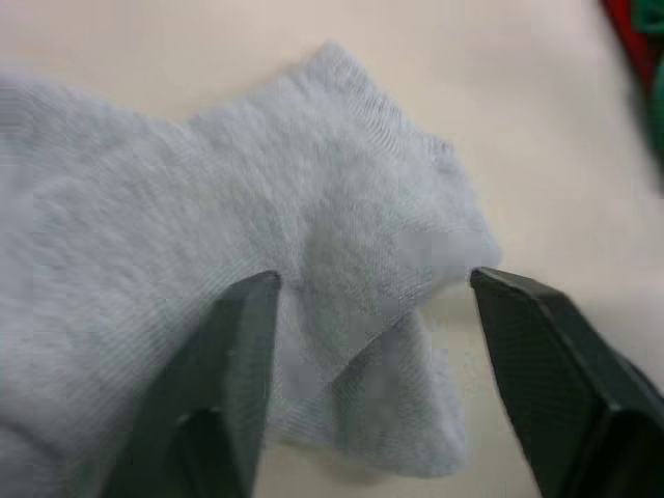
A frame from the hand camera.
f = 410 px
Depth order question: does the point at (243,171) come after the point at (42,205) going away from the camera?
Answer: Yep.
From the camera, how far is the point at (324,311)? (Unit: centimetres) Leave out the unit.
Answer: 10.2
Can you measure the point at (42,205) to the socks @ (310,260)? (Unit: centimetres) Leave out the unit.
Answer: 6.0
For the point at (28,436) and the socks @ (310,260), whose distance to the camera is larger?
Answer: socks @ (310,260)
